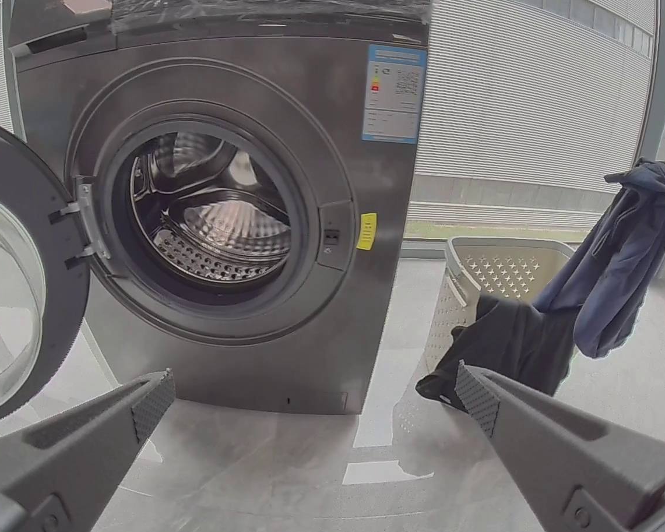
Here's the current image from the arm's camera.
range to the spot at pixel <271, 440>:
24 inches
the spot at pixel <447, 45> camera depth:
35 inches
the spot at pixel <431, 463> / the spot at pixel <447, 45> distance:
50 inches
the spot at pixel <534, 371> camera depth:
21 inches
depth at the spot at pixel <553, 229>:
54 inches
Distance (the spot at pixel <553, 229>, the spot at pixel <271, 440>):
62 inches
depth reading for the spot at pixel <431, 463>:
23 inches
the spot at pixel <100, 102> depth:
11 inches
